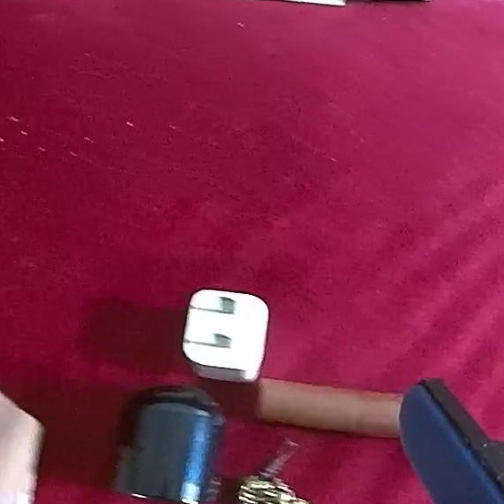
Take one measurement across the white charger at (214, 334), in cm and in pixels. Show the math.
Real span ≈ 2.9 cm
Endpoints: (184, 331), (266, 340)
Span in the image = √((266 - 184)² + (340 - 331)²) = 82 px
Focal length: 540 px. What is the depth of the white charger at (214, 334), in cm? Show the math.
Depth = focal length × real span / span in the image = 540 × 2.9 / 82 = 19.1 cm
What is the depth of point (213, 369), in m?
0.190
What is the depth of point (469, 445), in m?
0.079
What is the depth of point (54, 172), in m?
0.259
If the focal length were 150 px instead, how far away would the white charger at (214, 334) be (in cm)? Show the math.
Depth = focal length × real span / span in the image = 150 × 2.9 / 82 = 5.3 cm
